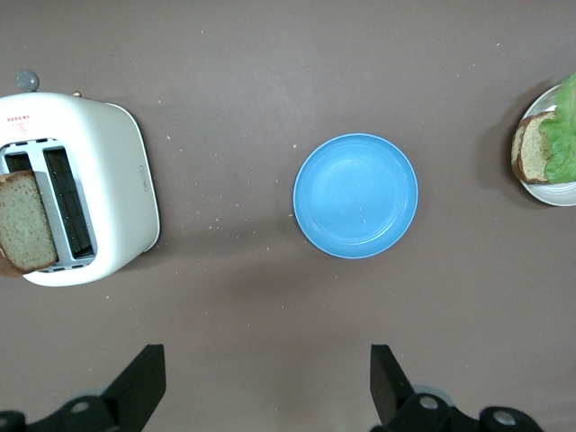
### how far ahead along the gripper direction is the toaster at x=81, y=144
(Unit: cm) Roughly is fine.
23cm.

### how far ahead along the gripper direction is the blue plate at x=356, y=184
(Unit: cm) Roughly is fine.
41cm.

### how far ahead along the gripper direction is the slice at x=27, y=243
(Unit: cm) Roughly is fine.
20cm.

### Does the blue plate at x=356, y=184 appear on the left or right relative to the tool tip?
Right.

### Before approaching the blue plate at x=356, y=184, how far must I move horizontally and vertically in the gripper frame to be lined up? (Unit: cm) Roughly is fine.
Right 12cm, then up 8cm.

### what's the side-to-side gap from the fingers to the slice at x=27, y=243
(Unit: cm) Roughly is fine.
Left 27cm.

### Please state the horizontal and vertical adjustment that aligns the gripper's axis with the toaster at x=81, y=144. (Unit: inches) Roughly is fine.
Left 9in, then up 5in.

